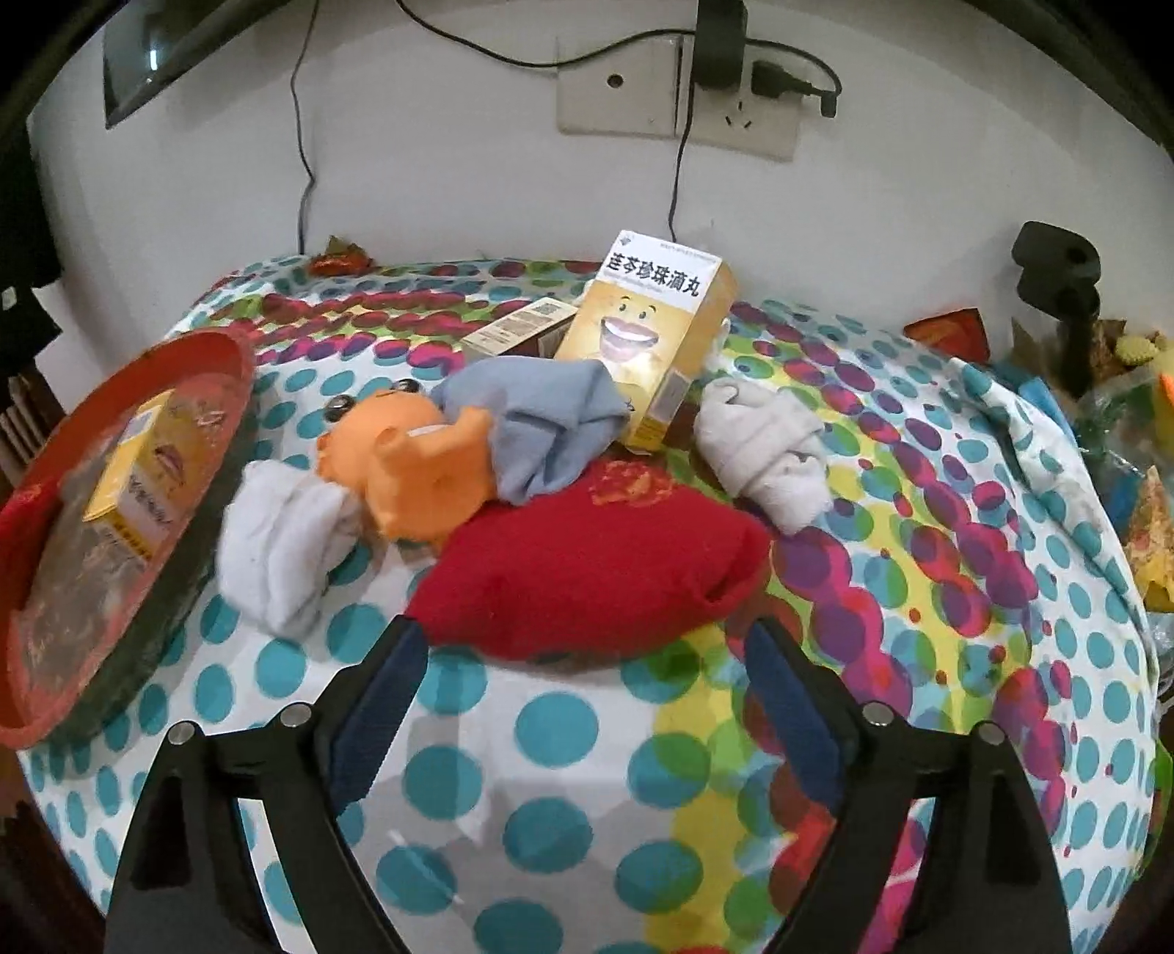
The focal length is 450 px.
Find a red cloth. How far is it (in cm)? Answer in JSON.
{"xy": [621, 561], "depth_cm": 11.6}
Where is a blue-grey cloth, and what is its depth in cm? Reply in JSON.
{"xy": [556, 412], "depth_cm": 13.9}
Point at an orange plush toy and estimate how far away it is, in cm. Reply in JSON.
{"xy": [422, 472], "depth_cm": 13.2}
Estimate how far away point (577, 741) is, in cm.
12.1
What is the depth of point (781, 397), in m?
0.174
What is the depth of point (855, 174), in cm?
21.8
